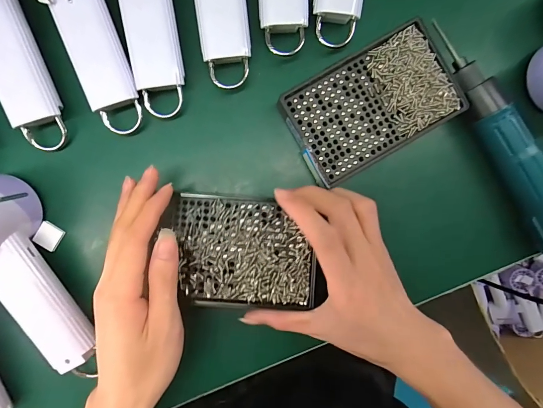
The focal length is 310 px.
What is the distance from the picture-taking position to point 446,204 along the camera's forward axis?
12.37 inches

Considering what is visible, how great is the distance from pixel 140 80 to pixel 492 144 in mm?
300

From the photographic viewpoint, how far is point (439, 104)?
264 mm

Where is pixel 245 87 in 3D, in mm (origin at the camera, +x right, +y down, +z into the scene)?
(-23, -106, 287)

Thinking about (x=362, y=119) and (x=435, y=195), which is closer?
(x=362, y=119)

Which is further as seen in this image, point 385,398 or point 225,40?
point 385,398

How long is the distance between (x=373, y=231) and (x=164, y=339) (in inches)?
6.47

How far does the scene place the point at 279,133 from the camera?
294mm

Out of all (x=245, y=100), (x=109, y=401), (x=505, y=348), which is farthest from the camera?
(x=505, y=348)

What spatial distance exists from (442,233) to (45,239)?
0.376 m

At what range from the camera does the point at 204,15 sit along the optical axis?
10.16 inches

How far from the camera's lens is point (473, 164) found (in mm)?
291

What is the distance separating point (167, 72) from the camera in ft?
0.856

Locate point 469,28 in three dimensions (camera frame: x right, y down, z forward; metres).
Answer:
(0.205, -0.183, 0.327)

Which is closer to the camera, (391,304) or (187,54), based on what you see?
(391,304)

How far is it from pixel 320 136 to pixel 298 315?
150 millimetres

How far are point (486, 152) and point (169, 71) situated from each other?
0.922 ft

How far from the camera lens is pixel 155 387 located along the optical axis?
217 mm

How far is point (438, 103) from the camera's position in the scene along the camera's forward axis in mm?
264

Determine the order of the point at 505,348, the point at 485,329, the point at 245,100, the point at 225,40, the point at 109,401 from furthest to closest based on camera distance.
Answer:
the point at 505,348 > the point at 485,329 > the point at 245,100 > the point at 225,40 > the point at 109,401

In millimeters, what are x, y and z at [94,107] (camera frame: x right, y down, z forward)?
(-147, -80, 261)

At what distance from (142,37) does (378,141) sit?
0.705 ft

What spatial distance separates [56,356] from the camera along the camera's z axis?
255 millimetres
